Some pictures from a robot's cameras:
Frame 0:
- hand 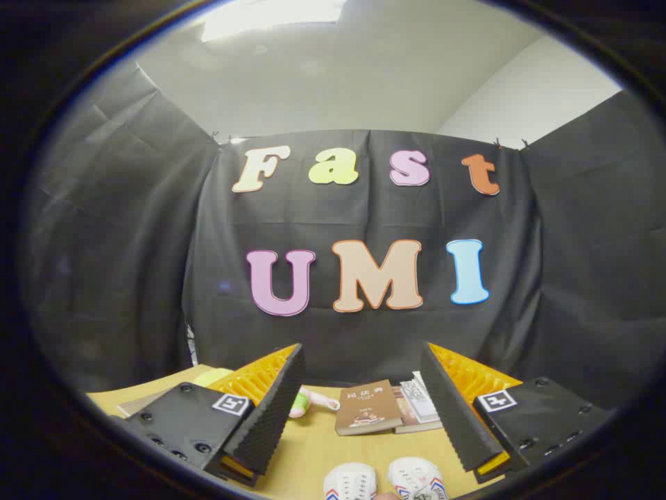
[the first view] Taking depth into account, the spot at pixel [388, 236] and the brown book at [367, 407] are 73.1 centimetres apart.
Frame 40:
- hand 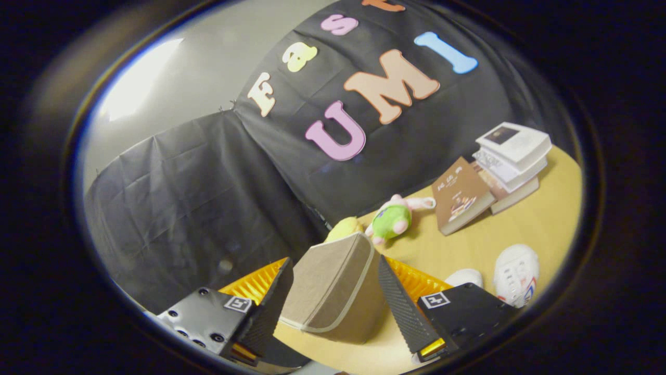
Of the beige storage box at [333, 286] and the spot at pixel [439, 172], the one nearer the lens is the beige storage box at [333, 286].
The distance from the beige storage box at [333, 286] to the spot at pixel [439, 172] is 73.7 centimetres.
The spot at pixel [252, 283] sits 9.0 centimetres from the camera.
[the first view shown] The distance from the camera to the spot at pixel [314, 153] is 111.5 centimetres.
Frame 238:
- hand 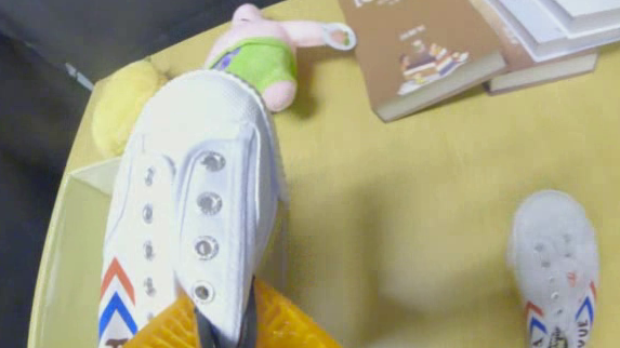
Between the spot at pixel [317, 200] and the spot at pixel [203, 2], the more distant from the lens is the spot at pixel [203, 2].
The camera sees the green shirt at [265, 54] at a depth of 39.9 centimetres.
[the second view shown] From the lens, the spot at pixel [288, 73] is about 74.5 centimetres away.
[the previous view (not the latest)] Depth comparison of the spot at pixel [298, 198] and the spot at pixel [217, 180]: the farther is the spot at pixel [298, 198].
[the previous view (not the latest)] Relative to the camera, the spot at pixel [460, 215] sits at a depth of 32.6 centimetres.
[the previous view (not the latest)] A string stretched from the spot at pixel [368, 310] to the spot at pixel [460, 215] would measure 31.3 centimetres.
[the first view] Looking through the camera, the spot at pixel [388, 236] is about 92.3 centimetres away.
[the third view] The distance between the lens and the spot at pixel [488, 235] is 32.9 centimetres.
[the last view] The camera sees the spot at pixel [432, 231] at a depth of 35.2 centimetres.
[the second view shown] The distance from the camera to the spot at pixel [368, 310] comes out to 24.5 centimetres.
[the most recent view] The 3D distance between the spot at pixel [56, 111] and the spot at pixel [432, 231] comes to 92.4 centimetres.
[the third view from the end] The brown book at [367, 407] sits 45.5 centimetres from the camera.
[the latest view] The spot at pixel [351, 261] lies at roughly 37.1 centimetres from the camera.
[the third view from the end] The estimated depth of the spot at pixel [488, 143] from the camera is 99.2 centimetres.
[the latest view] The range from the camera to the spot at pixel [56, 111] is 75.3 centimetres.
